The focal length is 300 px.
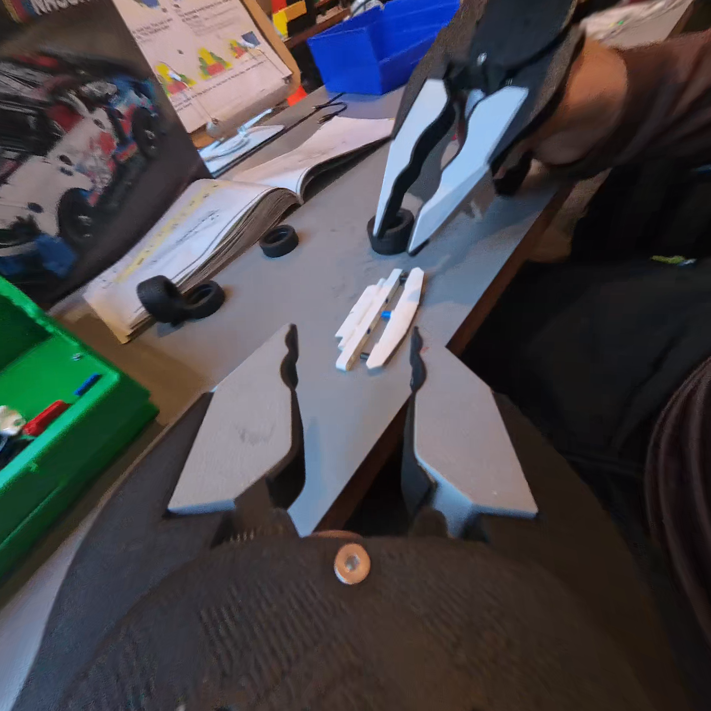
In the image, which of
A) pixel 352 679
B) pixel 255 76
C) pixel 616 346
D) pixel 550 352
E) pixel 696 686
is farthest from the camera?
pixel 255 76

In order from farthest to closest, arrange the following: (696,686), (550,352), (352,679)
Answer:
(550,352)
(696,686)
(352,679)

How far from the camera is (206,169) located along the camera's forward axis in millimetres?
484

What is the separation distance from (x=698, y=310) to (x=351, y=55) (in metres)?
0.74

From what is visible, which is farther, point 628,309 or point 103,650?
point 628,309

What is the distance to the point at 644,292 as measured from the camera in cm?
26.3

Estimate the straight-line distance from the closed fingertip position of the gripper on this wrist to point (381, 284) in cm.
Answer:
10.1

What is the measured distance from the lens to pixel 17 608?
0.554 feet

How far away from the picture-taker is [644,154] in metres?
0.24

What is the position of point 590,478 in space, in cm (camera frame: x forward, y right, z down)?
(21.7, 17.1, 9.0)

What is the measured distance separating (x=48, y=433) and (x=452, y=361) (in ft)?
0.74

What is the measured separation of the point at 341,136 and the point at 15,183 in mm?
446

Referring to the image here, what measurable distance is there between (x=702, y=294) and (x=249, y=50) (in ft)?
2.58

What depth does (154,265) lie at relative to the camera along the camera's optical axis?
1.146 feet

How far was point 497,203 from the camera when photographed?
0.28 metres

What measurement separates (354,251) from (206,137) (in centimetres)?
44.5

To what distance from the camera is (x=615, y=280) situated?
0.946 ft

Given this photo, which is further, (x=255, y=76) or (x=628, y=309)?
(x=255, y=76)

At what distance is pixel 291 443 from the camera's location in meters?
0.07

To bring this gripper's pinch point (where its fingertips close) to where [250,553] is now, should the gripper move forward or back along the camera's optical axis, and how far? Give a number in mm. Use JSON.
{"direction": "back", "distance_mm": 101}

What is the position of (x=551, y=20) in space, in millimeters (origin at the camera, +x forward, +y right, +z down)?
(155, 102, -175)

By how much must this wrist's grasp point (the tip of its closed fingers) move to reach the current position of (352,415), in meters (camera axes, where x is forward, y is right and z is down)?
(0.033, -0.001, 0.052)

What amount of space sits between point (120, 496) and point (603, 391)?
308mm

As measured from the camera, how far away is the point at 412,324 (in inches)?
8.53

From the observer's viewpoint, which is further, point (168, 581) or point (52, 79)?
point (52, 79)

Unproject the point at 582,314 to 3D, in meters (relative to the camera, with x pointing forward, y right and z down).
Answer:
(0.281, 0.213, -0.039)

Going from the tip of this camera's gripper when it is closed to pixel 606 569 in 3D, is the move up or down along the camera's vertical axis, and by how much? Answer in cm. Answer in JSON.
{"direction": "down", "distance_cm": 5.3}
